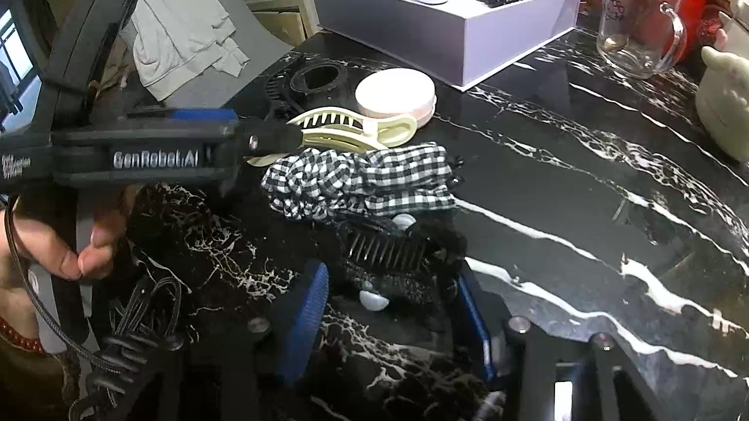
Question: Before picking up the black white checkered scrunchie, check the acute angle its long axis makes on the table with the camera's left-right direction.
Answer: approx. 2°

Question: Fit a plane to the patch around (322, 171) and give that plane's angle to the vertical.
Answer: approx. 67°

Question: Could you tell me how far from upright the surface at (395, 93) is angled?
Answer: approx. 89°

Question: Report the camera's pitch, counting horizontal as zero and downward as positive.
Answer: approx. 56°

